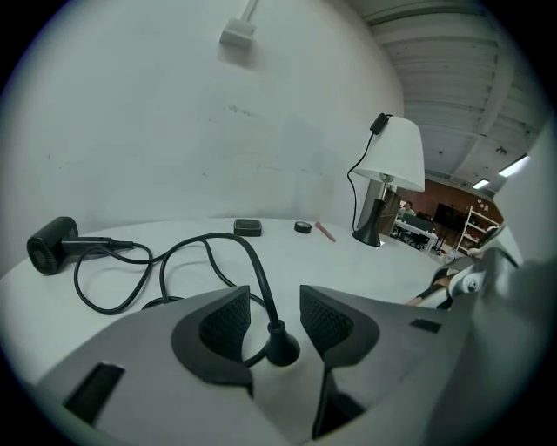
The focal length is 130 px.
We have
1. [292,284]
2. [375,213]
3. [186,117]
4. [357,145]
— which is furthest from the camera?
[357,145]

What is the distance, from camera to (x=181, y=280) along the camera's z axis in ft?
0.474

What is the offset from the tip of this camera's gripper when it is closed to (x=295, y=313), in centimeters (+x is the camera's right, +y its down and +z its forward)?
(1.2, 5.2, 2.6)

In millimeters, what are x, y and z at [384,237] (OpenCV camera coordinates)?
(422, 56, 438)

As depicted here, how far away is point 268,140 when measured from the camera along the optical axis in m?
0.358

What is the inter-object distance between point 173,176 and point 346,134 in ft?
2.346

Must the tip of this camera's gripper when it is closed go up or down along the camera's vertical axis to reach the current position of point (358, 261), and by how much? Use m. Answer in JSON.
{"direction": "down", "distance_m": 0.030}

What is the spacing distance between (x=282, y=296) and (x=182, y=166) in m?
0.355

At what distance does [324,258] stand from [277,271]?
0.357ft

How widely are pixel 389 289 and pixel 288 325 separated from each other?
19.8 centimetres

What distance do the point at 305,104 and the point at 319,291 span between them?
0.550 m

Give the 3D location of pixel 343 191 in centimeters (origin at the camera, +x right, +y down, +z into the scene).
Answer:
(34.4, -17.0, 64.2)

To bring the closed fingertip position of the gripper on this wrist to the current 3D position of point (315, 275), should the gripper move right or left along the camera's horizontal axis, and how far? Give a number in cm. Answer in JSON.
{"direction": "right", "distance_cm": 5.3}

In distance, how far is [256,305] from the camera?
0.138 metres

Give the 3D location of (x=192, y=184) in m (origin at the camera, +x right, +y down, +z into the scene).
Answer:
(-0.220, -0.101, 0.297)

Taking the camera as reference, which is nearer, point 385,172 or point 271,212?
point 385,172

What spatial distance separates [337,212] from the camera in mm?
673

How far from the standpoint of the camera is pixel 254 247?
9.90 inches

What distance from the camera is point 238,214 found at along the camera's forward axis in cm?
39.4

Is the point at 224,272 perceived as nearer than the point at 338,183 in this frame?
Yes

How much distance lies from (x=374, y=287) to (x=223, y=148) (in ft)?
1.491

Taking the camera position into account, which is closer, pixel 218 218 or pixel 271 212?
pixel 218 218

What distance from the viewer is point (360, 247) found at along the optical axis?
32.1 centimetres

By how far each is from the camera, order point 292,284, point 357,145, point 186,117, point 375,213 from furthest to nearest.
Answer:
point 357,145 > point 375,213 > point 186,117 > point 292,284

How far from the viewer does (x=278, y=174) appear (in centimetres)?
41.9

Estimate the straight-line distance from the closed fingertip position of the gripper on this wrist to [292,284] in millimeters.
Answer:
79

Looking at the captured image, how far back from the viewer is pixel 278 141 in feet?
1.231
